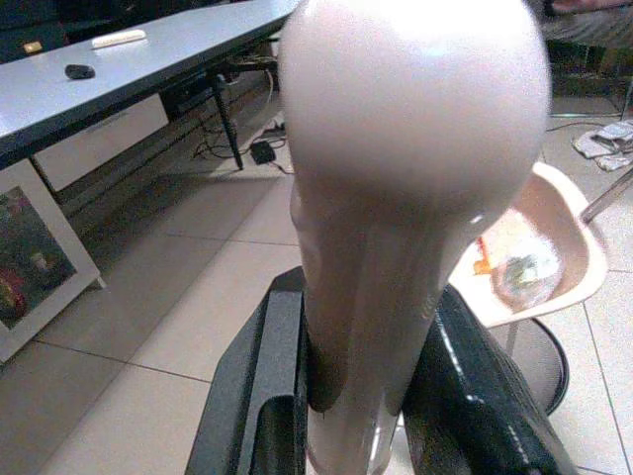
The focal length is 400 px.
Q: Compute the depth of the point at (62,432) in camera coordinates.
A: roughly 34.6in
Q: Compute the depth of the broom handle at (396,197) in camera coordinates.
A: roughly 2.1in
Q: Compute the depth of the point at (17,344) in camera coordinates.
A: roughly 42.2in
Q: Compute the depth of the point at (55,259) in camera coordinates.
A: roughly 45.5in
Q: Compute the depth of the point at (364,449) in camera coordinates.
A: roughly 3.4in
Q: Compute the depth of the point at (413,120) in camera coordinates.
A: roughly 2.1in
